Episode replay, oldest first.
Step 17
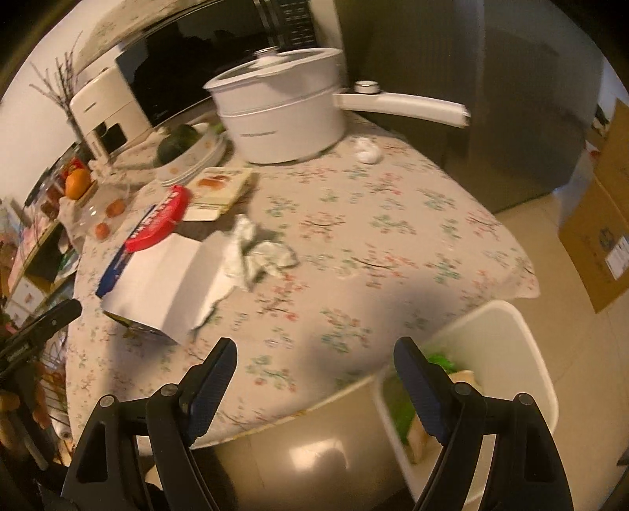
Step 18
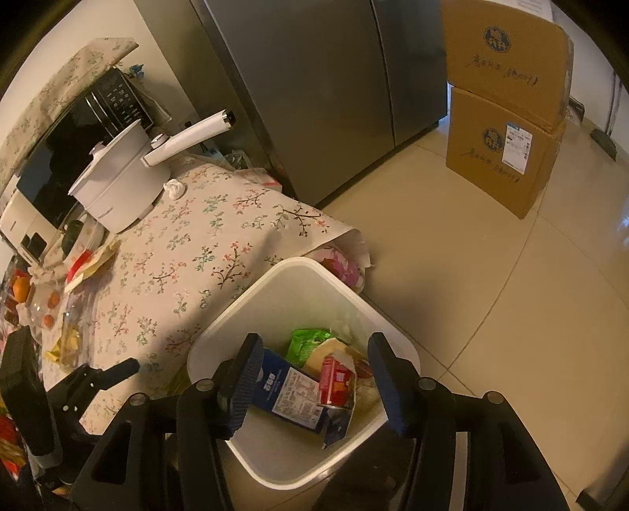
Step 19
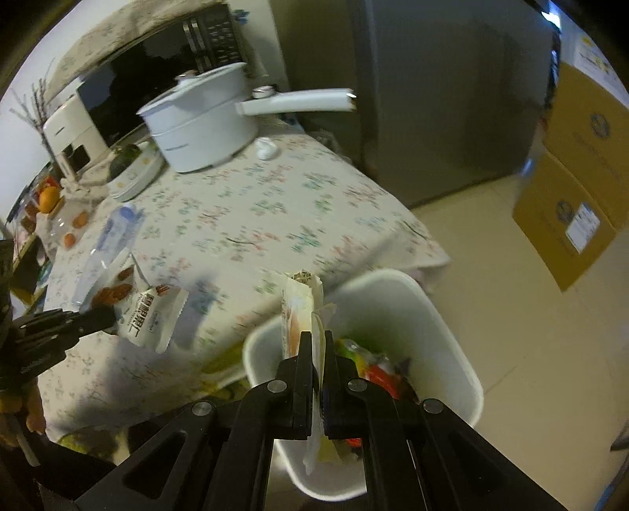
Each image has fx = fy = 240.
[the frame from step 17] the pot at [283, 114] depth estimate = 11.5 inches.
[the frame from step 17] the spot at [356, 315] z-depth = 9.0 inches.
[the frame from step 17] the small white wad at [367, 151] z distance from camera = 13.0 inches.
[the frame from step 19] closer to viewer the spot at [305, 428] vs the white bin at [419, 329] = The spot at [305, 428].
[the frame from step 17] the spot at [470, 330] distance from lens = 11.7 inches.
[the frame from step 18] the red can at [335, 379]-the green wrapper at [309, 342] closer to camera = The red can.
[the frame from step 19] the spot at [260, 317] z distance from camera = 9.7 inches.
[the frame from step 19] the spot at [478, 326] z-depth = 18.5 inches.
